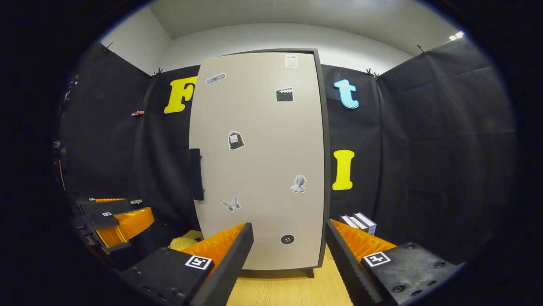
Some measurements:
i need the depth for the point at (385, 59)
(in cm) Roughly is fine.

100 cm

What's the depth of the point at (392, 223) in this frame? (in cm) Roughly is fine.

68 cm

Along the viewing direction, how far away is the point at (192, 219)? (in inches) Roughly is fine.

33 in

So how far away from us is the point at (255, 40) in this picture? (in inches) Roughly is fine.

41 in

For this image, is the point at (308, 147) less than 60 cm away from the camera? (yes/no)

Yes

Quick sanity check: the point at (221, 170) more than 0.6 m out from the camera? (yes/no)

No

